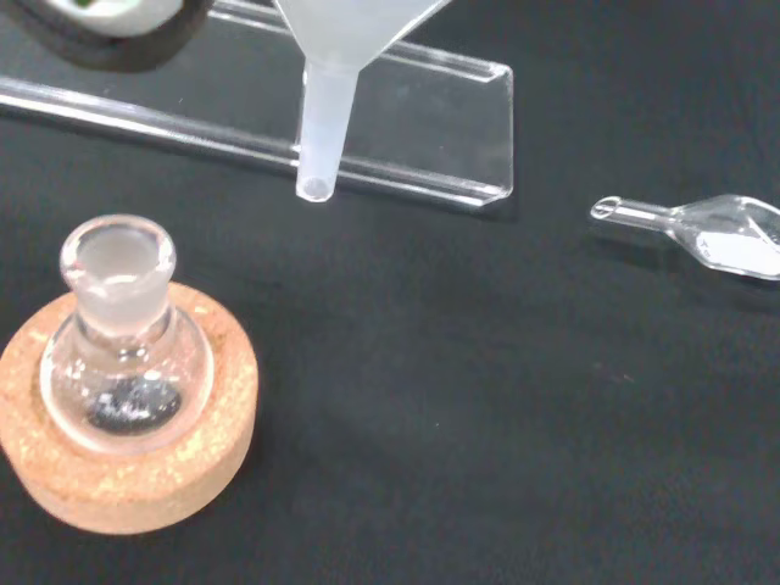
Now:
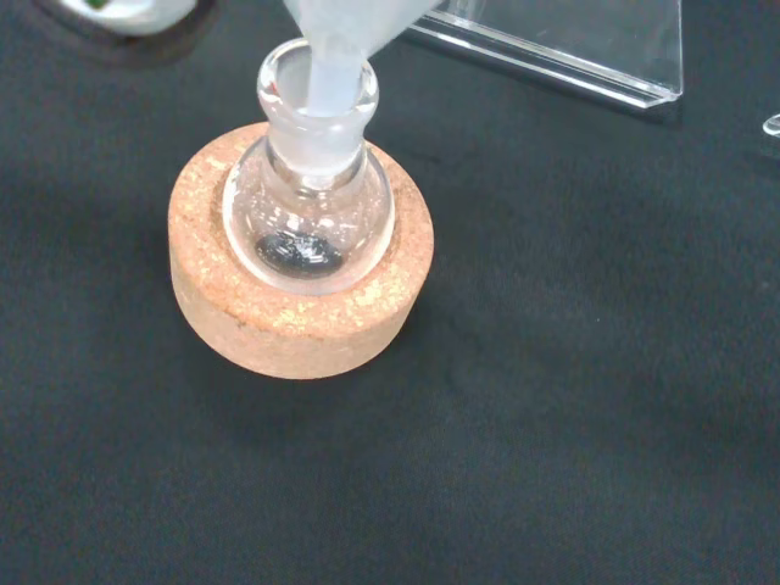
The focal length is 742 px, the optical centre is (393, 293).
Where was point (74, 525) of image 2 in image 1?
out of view
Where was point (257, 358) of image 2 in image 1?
[91, 521]
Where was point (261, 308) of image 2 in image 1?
[81, 480]
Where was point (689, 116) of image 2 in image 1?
[523, 209]
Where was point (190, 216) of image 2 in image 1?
[11, 394]
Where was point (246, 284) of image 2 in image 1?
[66, 457]
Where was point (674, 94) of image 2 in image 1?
[506, 191]
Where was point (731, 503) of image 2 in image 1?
out of view
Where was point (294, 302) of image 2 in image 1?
[114, 469]
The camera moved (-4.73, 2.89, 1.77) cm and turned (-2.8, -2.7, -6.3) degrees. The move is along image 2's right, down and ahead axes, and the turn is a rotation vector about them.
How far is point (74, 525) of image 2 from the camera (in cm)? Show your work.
In image 1: out of view, so can't triangulate
Depth ≈ 19.2 cm
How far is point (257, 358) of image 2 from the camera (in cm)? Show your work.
In image 1: (91, 521)
Lens distortion: small
With the camera's turn undone = (91, 521) rotated by (2.8, 2.7, 6.3) degrees = (114, 447)
Disparity in x = 114 - 257 = -143 px
Pixels from centre = 114 - 393 = -279 px
Depth = (focal length · move right - pixels from centre · move ahead) / disparity = (742 · (-4.73) - (-279) · 1.77) / (-143) = (-3509.66 - (-493.83)) / (-143) = -3015.83 / (-143) = 21.1 cm
